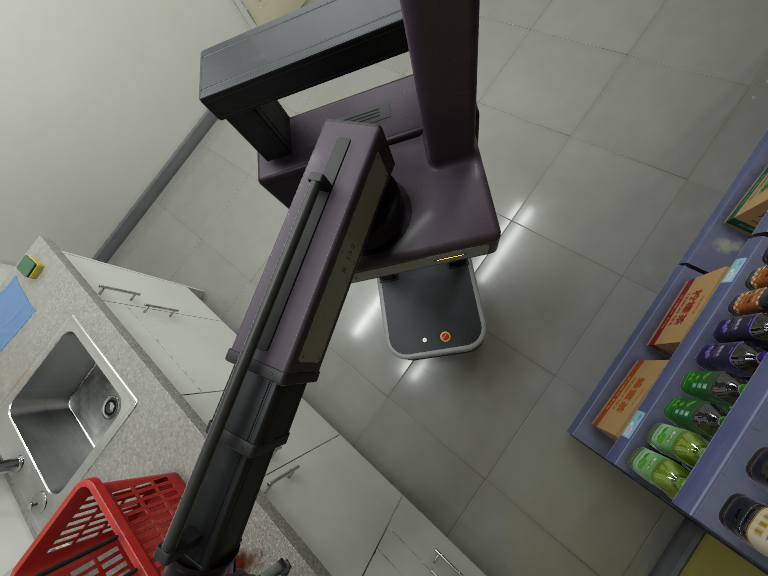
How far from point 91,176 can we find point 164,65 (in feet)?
3.034

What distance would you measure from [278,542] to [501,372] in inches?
46.86

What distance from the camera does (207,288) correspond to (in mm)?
2173

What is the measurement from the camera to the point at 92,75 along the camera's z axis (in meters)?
1.881

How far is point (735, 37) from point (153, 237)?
392.9 centimetres

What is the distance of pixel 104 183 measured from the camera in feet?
7.266

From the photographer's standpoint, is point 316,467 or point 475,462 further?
point 475,462

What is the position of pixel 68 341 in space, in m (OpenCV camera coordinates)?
(-1.207, 0.205, 1.171)

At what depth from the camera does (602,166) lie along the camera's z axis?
1.673 m

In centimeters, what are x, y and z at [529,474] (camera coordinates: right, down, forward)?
(68.0, 87.1, 142.9)

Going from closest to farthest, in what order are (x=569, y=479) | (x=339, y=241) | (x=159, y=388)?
1. (x=339, y=241)
2. (x=159, y=388)
3. (x=569, y=479)

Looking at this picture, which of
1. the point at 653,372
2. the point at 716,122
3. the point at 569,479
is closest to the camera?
the point at 653,372

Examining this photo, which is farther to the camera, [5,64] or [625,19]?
[625,19]

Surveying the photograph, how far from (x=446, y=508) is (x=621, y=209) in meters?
1.754

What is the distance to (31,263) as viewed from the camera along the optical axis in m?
1.242

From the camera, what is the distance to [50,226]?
2110 mm

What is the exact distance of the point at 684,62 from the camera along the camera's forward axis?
1.692m

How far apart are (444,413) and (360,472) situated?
50.6 centimetres

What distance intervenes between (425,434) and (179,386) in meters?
1.140

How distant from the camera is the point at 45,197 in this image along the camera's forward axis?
6.598 ft

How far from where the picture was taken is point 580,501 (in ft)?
4.455

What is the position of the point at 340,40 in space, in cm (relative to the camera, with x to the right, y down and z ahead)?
(-6.3, -36.1, 44.6)
